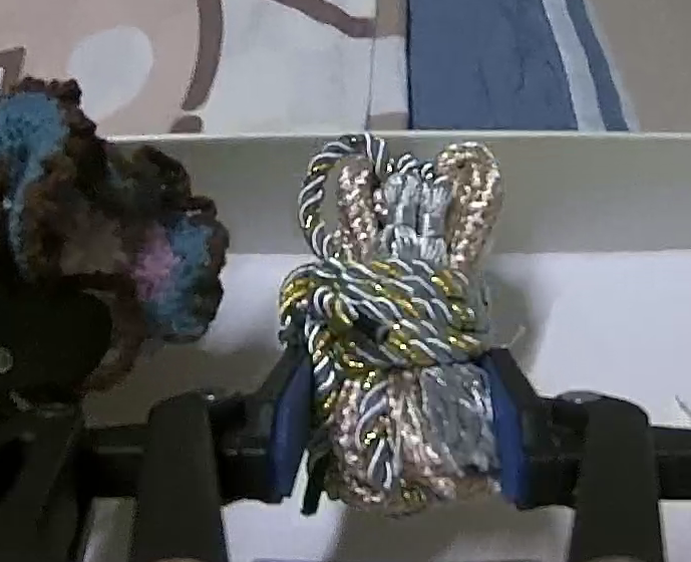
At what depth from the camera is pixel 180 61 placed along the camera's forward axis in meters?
0.299

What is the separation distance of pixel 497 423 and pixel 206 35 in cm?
24.2

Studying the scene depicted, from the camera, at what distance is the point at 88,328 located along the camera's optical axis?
15.4 cm

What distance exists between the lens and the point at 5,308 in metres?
0.138

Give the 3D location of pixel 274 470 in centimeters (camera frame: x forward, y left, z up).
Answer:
(9.9, 1.0, -2.6)

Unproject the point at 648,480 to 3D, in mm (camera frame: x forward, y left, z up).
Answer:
(73, -31, -22)

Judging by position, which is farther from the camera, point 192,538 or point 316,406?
point 316,406

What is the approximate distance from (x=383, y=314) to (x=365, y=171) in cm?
3.5

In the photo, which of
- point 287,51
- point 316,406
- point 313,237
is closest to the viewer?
point 316,406

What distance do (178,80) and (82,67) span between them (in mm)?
52

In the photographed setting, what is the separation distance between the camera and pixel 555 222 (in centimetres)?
22.0

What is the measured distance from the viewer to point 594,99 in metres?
0.275

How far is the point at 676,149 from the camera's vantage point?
7.88 inches

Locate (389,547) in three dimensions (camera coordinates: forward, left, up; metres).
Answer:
(0.185, -0.010, -0.069)

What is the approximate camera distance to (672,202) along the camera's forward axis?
21.4 centimetres

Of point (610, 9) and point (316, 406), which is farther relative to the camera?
point (610, 9)

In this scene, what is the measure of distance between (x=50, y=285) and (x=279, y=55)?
6.80 inches

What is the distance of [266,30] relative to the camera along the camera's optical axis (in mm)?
297

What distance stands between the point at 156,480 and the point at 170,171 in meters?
0.103

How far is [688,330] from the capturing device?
21.3cm

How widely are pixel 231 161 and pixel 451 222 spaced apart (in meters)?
0.082

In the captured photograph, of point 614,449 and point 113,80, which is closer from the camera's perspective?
point 614,449

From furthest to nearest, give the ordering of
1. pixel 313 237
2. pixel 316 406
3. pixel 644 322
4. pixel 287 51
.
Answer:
pixel 287 51 > pixel 644 322 > pixel 313 237 > pixel 316 406
